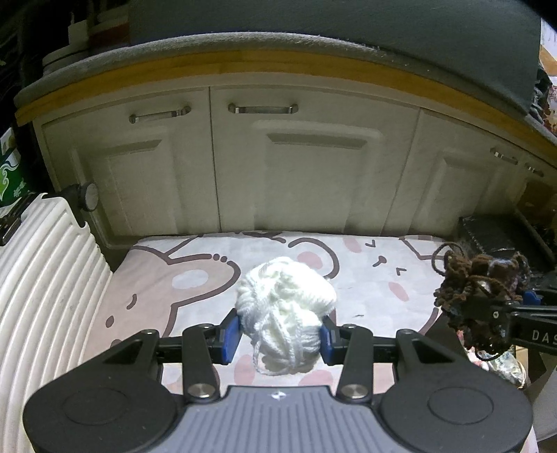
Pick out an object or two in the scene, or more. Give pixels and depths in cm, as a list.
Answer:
- white yarn ball (284,310): 12.4 cm
- cartoon-print mat (195,275): 43.9 cm

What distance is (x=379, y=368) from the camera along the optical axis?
32.4 cm

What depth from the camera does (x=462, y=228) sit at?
1.617 ft

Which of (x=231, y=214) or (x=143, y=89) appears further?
(x=231, y=214)

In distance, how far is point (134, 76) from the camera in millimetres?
264

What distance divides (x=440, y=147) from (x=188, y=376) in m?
0.535

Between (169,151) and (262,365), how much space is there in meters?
0.393

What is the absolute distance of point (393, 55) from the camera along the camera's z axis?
26.1 centimetres

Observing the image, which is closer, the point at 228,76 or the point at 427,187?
the point at 228,76

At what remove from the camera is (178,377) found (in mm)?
303

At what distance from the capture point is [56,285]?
27.2 cm

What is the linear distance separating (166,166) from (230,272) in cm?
22.1

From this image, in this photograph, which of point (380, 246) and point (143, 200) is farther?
point (380, 246)

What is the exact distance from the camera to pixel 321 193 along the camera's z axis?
0.474 m

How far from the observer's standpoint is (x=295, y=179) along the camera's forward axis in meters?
0.451

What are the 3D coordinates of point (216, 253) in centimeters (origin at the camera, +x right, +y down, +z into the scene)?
(-11.7, -0.4, 47.7)

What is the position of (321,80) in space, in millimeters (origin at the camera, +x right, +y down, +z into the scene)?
(59, -250, 309)

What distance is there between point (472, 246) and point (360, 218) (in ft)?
0.892
